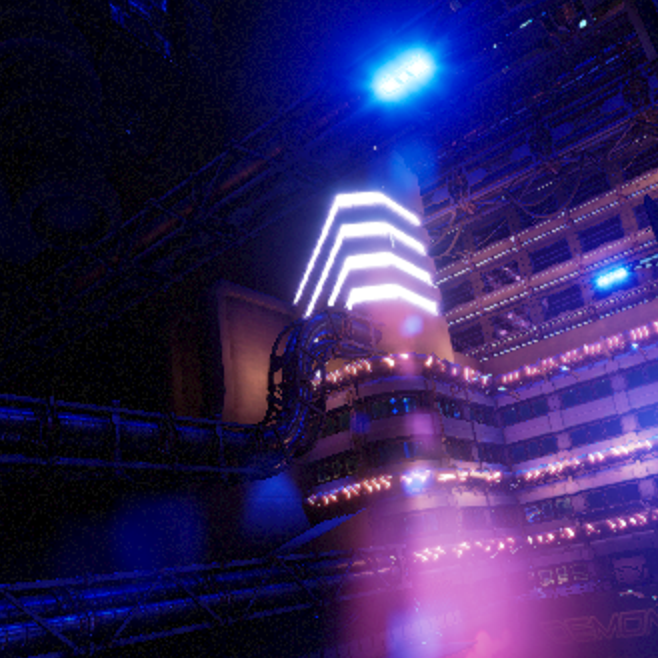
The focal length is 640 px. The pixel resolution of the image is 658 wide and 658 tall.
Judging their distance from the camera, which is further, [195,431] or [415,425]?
[415,425]

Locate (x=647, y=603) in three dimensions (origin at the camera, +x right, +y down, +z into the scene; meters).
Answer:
(19.07, 16.45, 34.77)

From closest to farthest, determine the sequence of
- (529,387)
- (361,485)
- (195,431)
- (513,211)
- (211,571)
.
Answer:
(211,571)
(195,431)
(361,485)
(529,387)
(513,211)

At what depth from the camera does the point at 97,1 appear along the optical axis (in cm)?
6265

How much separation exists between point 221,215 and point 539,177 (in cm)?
3635

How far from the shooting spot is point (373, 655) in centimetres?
2858

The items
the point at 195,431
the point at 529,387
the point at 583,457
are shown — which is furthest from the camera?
the point at 529,387

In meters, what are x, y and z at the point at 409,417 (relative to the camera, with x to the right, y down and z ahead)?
(5.24, 5.72, 40.07)

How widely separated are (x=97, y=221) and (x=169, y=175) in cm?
3082

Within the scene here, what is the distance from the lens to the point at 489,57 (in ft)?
66.6

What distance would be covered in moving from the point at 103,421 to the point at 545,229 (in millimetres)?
44142

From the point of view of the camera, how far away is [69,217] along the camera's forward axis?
140 ft

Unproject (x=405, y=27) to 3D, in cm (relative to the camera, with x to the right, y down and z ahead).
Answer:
(259, -955, 2143)

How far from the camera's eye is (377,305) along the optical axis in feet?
146

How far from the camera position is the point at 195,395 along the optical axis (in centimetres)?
4514

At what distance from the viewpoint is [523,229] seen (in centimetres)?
5990

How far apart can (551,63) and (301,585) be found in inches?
1811

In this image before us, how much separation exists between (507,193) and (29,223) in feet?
119

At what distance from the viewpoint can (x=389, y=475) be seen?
3880cm

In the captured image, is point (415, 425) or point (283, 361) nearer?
point (283, 361)

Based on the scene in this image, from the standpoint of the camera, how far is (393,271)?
45.5 metres

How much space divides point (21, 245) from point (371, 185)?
25.9m

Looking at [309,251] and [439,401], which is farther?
[309,251]
